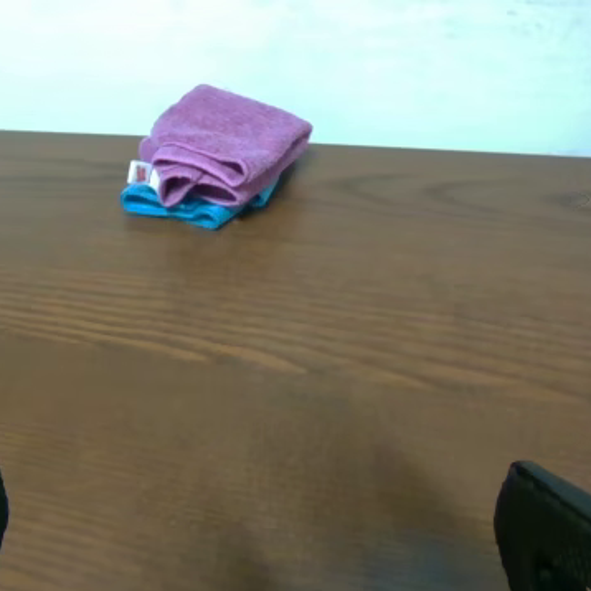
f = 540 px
How far to go forward till I'm level with the small white tag near (147, 174)? Roughly is fine. Don't use digits.
Answer:
Thirty-eight centimetres
distance left right from fingers to the small white tag near (147, 174)? Roughly is fine. Don't use digits.
Answer:
Eight centimetres to the left
How long is a straight line from the fingertips to the cloth near (222, 141)? Roughly is fine. Don't use digits.
Answer:
Forty centimetres
